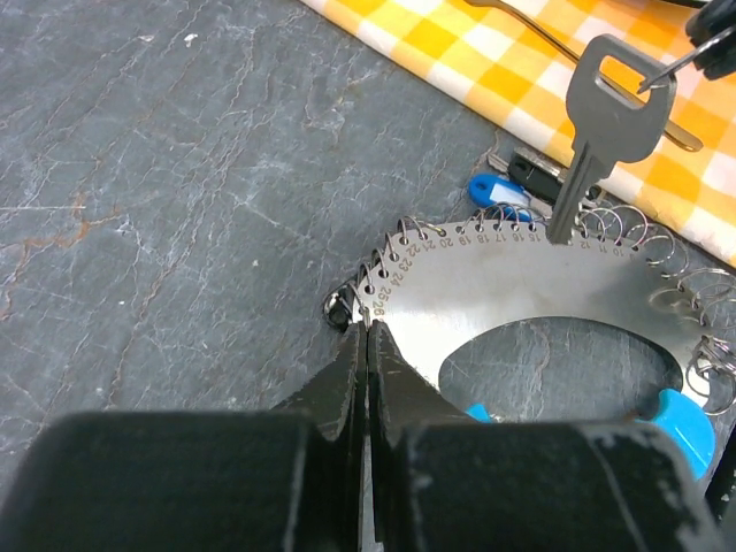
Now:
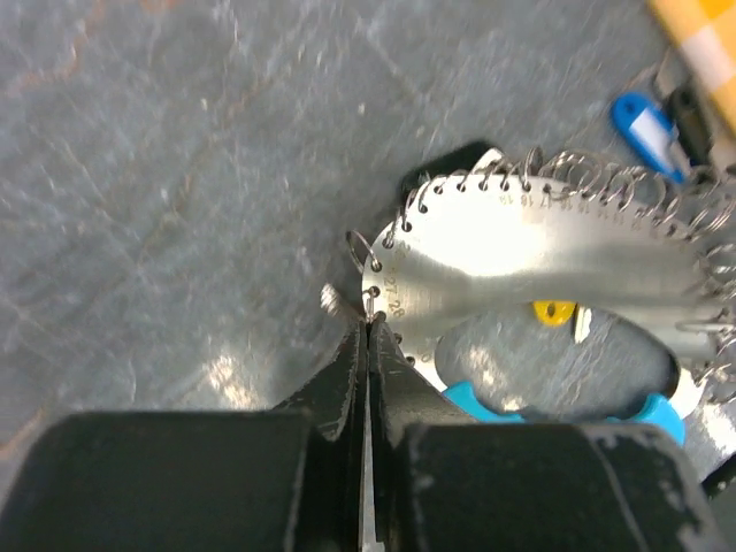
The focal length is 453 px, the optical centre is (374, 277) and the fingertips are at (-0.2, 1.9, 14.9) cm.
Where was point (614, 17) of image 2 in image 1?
[443, 126]
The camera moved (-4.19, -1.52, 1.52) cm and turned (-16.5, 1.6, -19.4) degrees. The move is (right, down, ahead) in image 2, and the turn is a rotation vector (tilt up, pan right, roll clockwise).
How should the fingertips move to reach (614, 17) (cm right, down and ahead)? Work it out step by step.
In image 1: (443, 126)
Lens distortion: small
With the camera's turn undone = (443, 126) rotated by (16.5, -1.6, 19.4) degrees = (516, 1)
Disparity in x = 516 − 614 = -98 px
Pixels from centre = 516 − 374 = 142 px
Depth = (focal length × move right − pixels from centre × move ahead) ÷ disparity = (453 × (-4.19) − 142 × 1.52) ÷ (-98) = (-1898.07 − 215.84) ÷ (-98) = -2113.91 ÷ (-98) = 21.6 cm
Right of the camera ≈ 11.6 cm
Down from the camera ≈ -12.6 cm
From the fingertips = (right, down, depth) − fingertips = (11.6, -12.6, 21.6) − (-0.2, 1.9, 14.9) = (11.8, -14.5, 6.7) cm
If I closed now, would that point be between the fingertips? no
